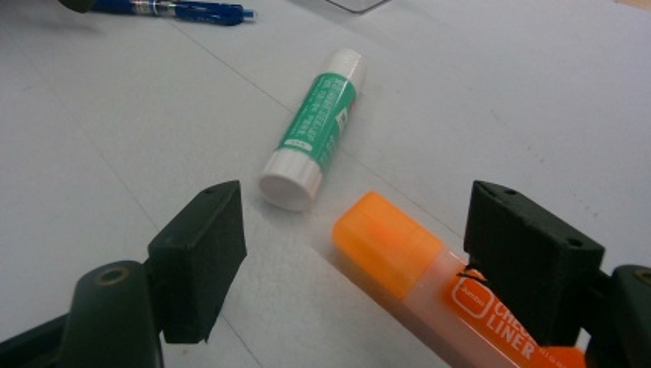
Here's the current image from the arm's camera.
Measured from the camera, the glue stick at (317, 128) is 14.9 cm away.
Measured from the camera, the orange highlighter at (407, 266) is 11.8 cm away.
Measured from the camera, the spot at pixel (100, 175) is 16.2 cm away.
Measured from the camera, the spot at pixel (369, 325) is 12.3 cm away.
Measured from the camera, the spot at pixel (639, 259) is 14.3 cm away.
Measured from the camera, the spot at pixel (111, 282) is 6.0 cm away.
